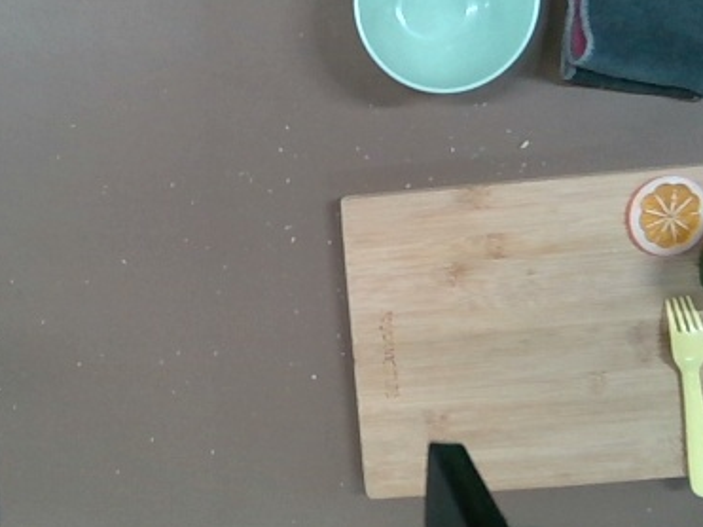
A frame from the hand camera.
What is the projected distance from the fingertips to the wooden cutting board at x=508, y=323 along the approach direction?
37.1 cm
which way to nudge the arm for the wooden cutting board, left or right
right
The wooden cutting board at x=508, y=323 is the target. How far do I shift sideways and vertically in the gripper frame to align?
right by 19.4 cm, down by 8.1 cm
